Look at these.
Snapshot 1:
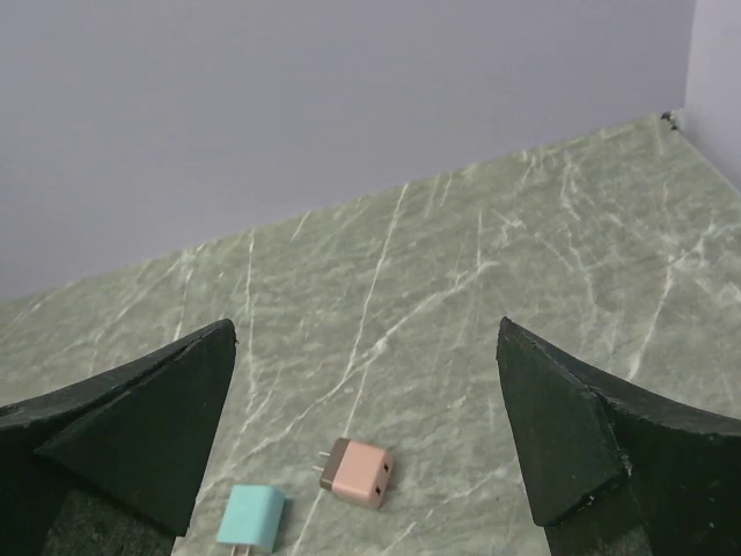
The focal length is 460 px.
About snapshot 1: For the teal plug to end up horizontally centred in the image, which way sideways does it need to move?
right
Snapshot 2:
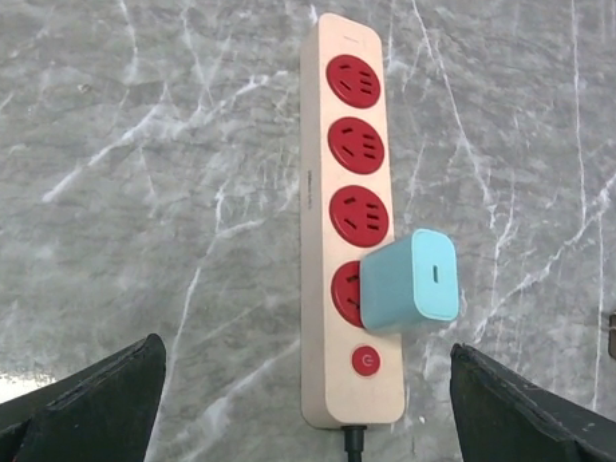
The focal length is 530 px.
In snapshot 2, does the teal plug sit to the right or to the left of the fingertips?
right
